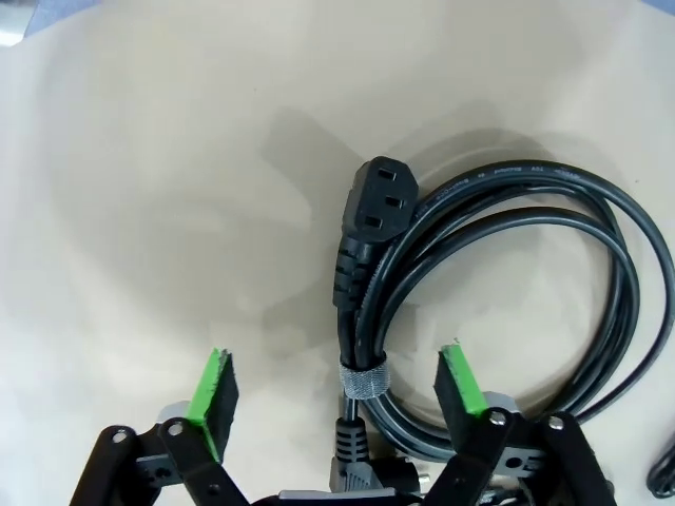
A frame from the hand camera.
Point (323, 335) has a depth from the camera of 158 millimetres.
The picture puts the socket plug @ (374, 200) at a depth of 123 millimetres.
Between point (447, 322) and point (422, 73), the more distant from the lens is point (447, 322).
As far as I can tell, point (463, 251) is 150 millimetres from the camera.
Comparing point (663, 260) and point (27, 314), the more distant object is point (27, 314).
